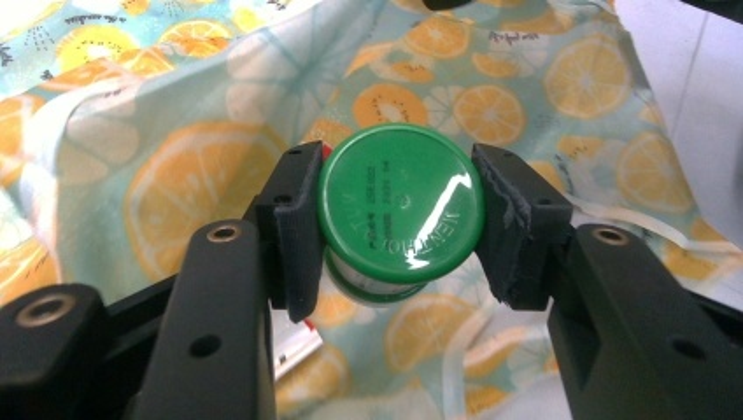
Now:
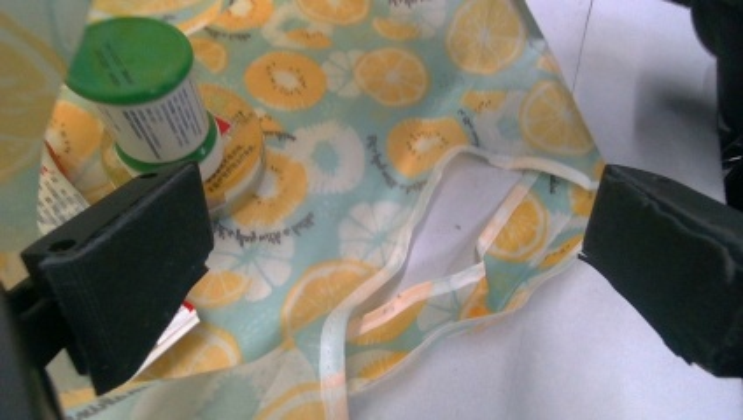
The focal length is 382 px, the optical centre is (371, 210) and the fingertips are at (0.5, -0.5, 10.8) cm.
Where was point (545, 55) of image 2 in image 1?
[650, 105]
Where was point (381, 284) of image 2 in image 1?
[481, 324]
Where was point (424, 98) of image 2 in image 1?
[520, 139]
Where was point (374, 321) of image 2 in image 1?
[472, 357]
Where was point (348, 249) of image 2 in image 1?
[445, 284]
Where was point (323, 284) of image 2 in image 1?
[422, 315]
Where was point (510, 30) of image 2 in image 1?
[615, 78]
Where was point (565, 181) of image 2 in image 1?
[658, 236]
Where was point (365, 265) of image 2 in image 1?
[461, 301]
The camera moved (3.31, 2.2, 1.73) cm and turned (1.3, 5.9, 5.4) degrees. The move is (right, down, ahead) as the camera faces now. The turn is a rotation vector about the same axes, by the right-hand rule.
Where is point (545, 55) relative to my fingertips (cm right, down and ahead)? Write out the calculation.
Match in image 1: (650, 105)
Lens distortion: small
Without the rotation = (650, 105) rotated by (-1.3, -5.9, -5.4) degrees = (583, 98)
Parallax in y = 98 - 55 = 43 px
Pixels from centre = 98 - 210 = -112 px
Depth = (focal length * move down - pixels from centre * move ahead) / parallax = (382 * 2.2 - (-112) * 1.73) / 43 = (840.4 - (-193.76)) / 43 = 1034.16 / 43 = 24.1 cm
Right of the camera ~ 11.1 cm
Down from the camera ~ -9.9 cm
From the fingertips = (right, down, depth) - fingertips = (11.1, -9.9, 24.1) - (0.5, -0.5, 10.8) = (10.6, -9.4, 13.3) cm
Would closing now pinch that exact spot? no
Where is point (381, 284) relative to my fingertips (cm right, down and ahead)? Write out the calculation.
Match in image 1: (481, 324)
Lens distortion: small
Without the rotation = (481, 324) rotated by (-1.3, -5.9, -5.4) degrees = (450, 322)
Parallax in x = 450 - 381 = 69 px
Pixels from centre = 450 - 371 = 79 px
Depth = (focal length * move right - pixels from centre * move ahead) / parallax = (382 * 3.31 - 79 * 1.73) / 69 = (1264.42 - 136.67) / 69 = 1127.75 / 69 = 16.3 cm
Right of the camera = (x - centre x) * depth / focal length = (381 - 371) * 16.3 / 382 = 0.4 cm
Down from the camera = (y - centre y) * depth / focal length = (284 - 210) * 16.3 / 382 = 3.2 cm
From the fingertips = (right, down, depth) - fingertips = (0.4, 3.2, 16.3) - (0.5, -0.5, 10.8) = (-0.1, 3.7, 5.5) cm
Would closing now pinch that exact spot? no
